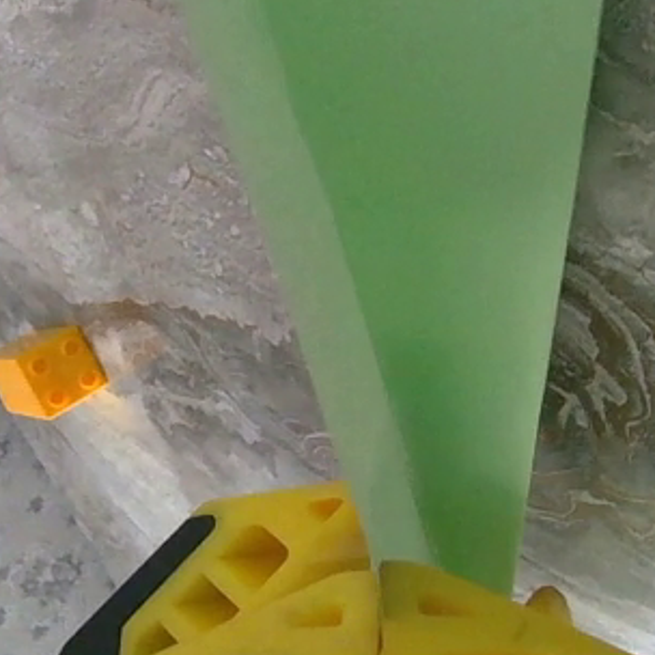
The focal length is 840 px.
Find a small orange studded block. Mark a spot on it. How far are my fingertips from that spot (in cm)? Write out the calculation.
Where the fingertips would meet: pixel (380, 610), depth ≈ 9.3 cm
Small orange studded block: pixel (46, 371), depth ≈ 37.6 cm
Ahead = object depth - fingertip depth = 37.6 - 9.3 = 28.3 cm
Right of the fingertips ≈ -14.7 cm
Down from the fingertips ≈ 0.0 cm
Straight-line distance = √(ahead² + right² + down²) = √(28.3² + (-14.7)² + 0.0²) = 31.9 cm
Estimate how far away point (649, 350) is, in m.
0.145
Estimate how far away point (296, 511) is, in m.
0.157
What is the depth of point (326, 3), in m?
0.132
